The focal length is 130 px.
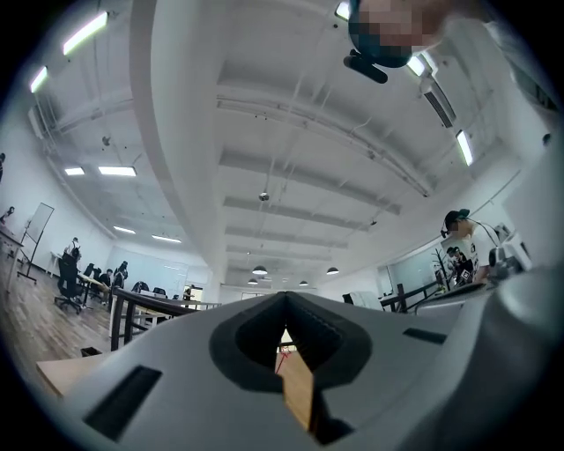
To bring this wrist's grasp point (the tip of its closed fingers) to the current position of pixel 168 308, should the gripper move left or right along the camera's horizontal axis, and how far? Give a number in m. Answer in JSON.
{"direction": "left", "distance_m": 0.889}

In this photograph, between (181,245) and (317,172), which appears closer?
(317,172)

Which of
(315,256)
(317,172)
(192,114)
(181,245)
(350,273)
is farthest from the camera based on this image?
(315,256)

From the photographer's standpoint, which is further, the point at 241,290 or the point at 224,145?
the point at 241,290

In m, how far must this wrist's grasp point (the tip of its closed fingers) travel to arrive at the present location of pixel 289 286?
7.338

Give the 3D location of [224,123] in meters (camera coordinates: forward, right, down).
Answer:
(1.818, -0.977, -1.718)

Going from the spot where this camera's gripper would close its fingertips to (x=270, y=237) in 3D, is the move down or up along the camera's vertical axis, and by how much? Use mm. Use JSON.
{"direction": "down", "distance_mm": 416}

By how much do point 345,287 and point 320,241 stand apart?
104.47 inches

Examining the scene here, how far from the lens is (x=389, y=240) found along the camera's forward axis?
4.422 meters

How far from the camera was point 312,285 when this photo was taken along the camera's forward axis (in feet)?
22.553

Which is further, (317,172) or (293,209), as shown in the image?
(293,209)

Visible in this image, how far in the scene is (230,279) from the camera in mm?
6186

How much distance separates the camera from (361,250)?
5324 mm

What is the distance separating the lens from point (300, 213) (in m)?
4.111

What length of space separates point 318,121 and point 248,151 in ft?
4.582

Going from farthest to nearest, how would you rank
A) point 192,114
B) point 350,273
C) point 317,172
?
1. point 350,273
2. point 317,172
3. point 192,114

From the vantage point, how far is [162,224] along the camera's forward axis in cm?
427.3

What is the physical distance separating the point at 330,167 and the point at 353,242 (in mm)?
4331

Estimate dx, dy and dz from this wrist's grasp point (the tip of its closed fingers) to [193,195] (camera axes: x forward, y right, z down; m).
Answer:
(1.601, -1.304, -0.483)

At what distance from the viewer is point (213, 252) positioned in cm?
385.4

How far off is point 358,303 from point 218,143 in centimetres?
301.7

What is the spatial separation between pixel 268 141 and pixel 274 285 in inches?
247.73

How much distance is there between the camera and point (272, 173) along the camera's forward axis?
267.9cm

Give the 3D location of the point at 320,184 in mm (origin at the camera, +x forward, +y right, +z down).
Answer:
(2959, 888, -952)

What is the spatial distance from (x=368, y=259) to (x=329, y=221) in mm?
2677

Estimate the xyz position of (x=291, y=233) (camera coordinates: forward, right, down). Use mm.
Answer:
(5181, 355, 339)

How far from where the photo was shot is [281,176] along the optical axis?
2.725 metres
